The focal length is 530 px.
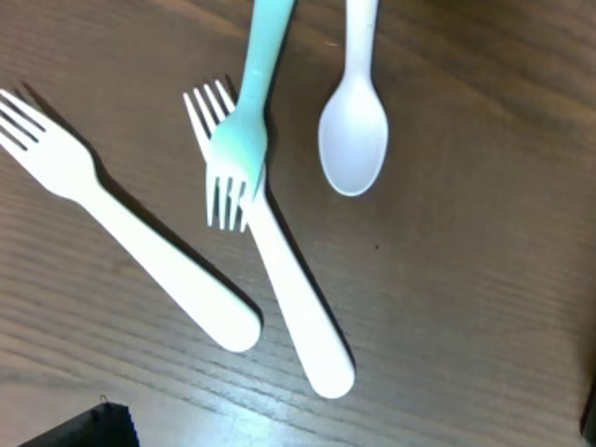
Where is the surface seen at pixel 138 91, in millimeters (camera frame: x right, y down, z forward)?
(-75, -63, 269)

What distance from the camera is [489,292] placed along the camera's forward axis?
0.255 meters

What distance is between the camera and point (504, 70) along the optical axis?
0.257 meters

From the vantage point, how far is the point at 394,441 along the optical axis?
0.257 m

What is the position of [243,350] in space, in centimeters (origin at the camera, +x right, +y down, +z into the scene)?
(-2.6, 6.3, 26.3)

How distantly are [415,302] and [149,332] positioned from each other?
13.1 cm

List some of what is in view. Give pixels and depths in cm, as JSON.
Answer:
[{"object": "white spoon", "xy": [357, 119], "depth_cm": 25.2}, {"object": "teal fork", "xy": [250, 102], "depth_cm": 25.6}]

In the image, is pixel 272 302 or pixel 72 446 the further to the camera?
pixel 272 302

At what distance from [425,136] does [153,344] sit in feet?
0.552

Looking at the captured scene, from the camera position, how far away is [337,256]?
0.856 ft

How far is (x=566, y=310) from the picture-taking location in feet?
0.826

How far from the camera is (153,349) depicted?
266mm

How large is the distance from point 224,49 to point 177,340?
144 mm

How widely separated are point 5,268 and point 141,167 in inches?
3.17

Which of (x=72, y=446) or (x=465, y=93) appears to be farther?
(x=465, y=93)

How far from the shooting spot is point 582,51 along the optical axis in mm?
254

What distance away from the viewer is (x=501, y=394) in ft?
0.832
